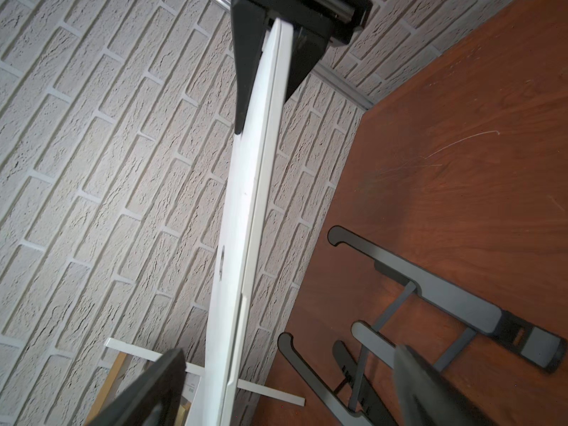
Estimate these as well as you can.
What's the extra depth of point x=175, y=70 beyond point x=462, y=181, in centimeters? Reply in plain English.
Roughly 29.8 cm farther from the camera.
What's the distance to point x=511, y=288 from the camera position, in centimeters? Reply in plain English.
Point x=511, y=288 sits about 23.5 cm away.
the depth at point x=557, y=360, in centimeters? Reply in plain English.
Depth: 18.6 cm.
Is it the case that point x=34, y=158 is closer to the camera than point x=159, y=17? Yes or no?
yes
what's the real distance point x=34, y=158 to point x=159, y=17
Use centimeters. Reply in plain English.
I'd say 43.0 cm.
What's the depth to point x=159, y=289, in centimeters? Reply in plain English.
Around 60.2 cm.
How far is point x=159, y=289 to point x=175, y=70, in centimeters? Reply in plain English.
approx 52.5 cm
